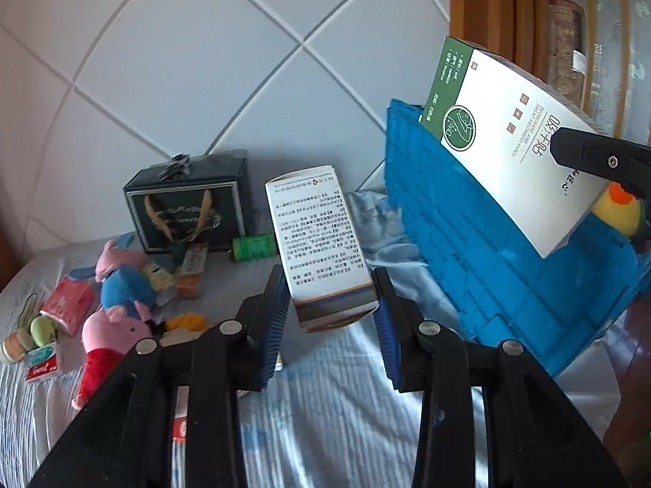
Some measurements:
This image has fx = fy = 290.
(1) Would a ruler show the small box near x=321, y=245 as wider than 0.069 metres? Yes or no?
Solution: no
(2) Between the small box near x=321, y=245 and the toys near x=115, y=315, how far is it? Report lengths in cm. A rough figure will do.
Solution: My estimate is 38 centimetres.
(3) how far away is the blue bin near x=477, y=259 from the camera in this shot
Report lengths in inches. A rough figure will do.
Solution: It's about 12 inches away.
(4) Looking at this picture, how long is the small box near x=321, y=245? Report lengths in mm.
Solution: Roughly 61 millimetres at its longest.
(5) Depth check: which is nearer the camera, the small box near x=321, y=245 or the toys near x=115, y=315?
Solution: The small box is closer to the camera.
